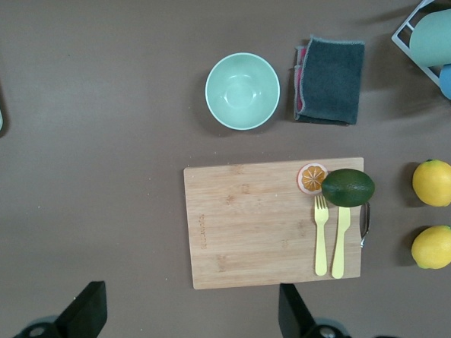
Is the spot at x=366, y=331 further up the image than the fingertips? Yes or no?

No.

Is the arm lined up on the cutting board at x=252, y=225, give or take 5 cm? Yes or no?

No.

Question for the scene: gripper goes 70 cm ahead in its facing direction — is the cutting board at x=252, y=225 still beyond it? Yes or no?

No.

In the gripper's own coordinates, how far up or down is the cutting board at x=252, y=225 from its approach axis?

6.5 cm down.

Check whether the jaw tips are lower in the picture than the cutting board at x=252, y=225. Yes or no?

Yes.

